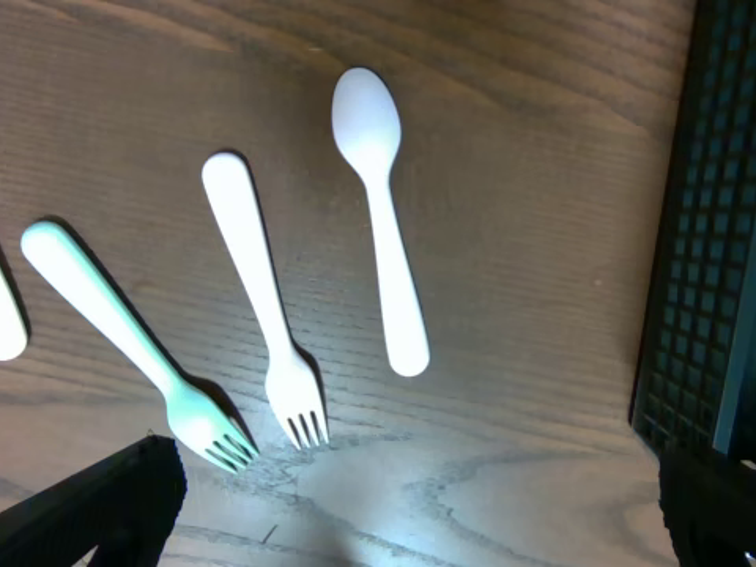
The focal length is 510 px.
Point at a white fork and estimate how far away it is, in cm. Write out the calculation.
Pixel: (292, 385)
Edge pixels: (216, 154), (311, 446)
Apparent size = √((311 − 216)² + (446 − 154)²) = 307 px
Real size ≈ 16.1 cm
Distance = focal length × real size ÷ apparent size = 510 × 16.1 ÷ 307 = 26.7 cm
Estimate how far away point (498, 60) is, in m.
0.265
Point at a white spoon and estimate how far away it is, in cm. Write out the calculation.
Pixel: (366, 117)
Edge pixels: (357, 67), (401, 373)
Apparent size = √((401 − 357)² + (373 − 67)²) = 309 px
Real size ≈ 16.0 cm
Distance = focal length × real size ÷ apparent size = 510 × 16.0 ÷ 309 = 26.4 cm
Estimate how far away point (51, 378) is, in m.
0.260
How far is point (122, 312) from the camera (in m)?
0.258
